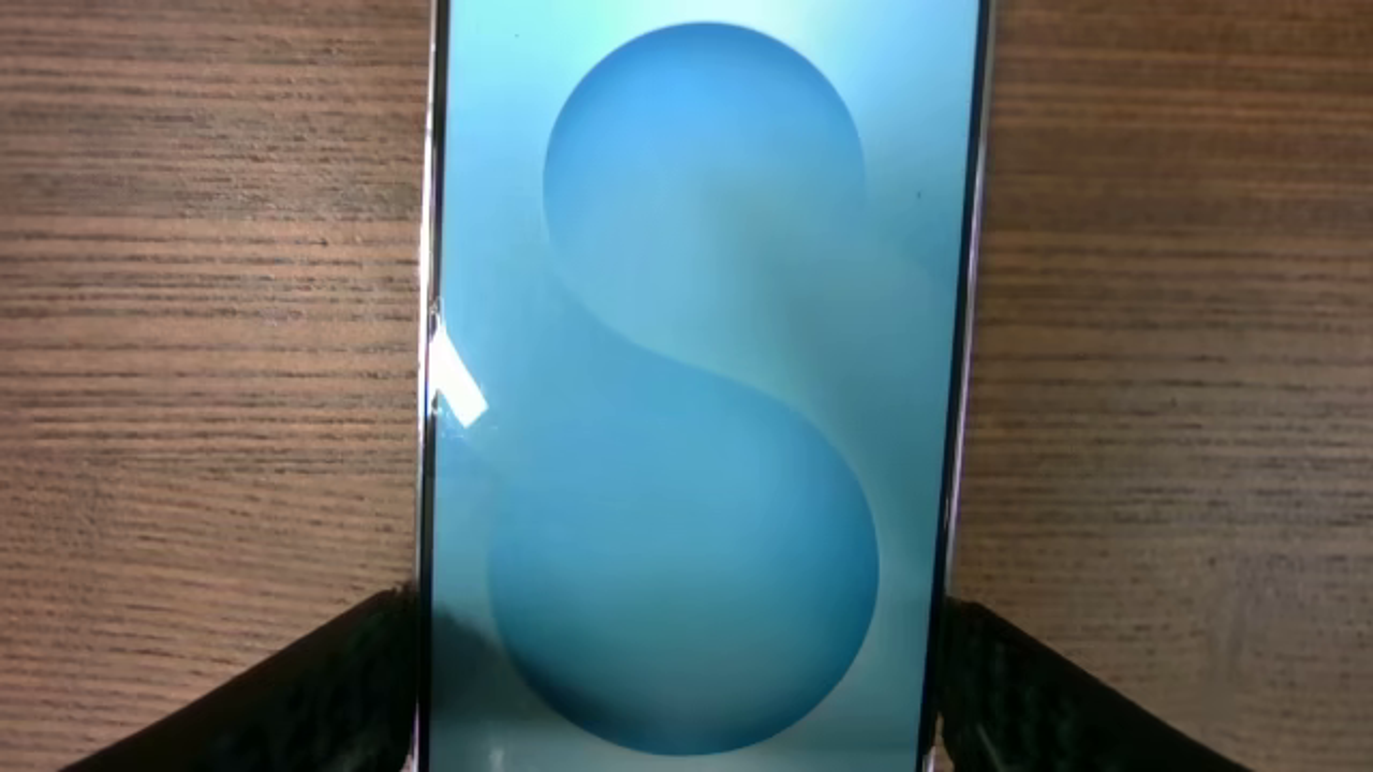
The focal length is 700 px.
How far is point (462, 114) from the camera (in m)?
0.087
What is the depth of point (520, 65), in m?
0.087
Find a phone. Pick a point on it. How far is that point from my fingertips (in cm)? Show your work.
Where the fingertips would meet: at (680, 634), depth ≈ 9.5 cm
Phone: at (698, 247), depth ≈ 8.9 cm
Forward = object depth - fingertip depth = 8.9 - 9.5 = -0.6 cm
Right of the fingertips ≈ 0.2 cm
Down from the fingertips ≈ -5.2 cm
Total distance = sqrt(forward^2 + right^2 + down^2) = sqrt((-0.6)^2 + 0.2^2 + (-5.2)^2) = 5.2 cm
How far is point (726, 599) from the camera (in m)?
0.092
